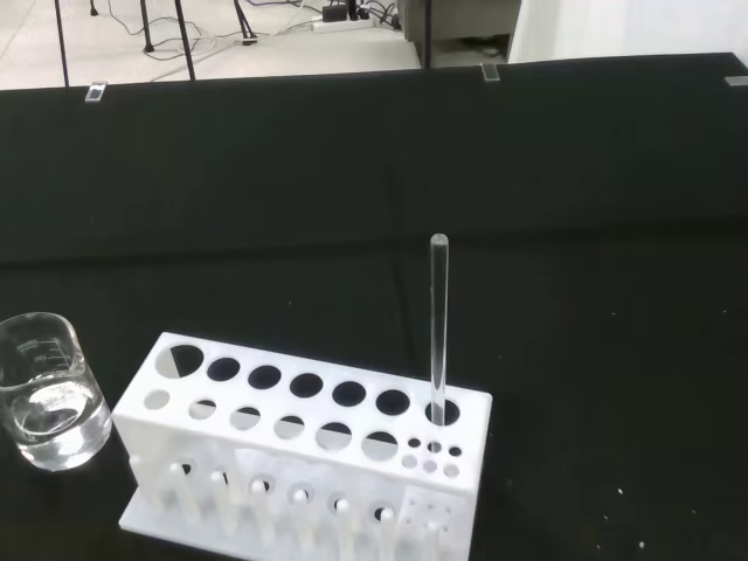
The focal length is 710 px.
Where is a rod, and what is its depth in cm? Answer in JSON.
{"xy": [438, 329], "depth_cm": 35.8}
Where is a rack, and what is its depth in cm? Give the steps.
Position in the image: (306, 438)
Opposite edges: (115, 428), (477, 496)
Size in pixels = √((477 − 115)² + (496 − 428)²) = 368 px
Physical size ≈ 22.9 cm
Distance = focal length × physical size / size in pixels = 710 × 22.9 / 368 = 44.2 cm
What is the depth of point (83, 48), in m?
2.560
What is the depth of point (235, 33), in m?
2.643
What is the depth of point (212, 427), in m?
0.434
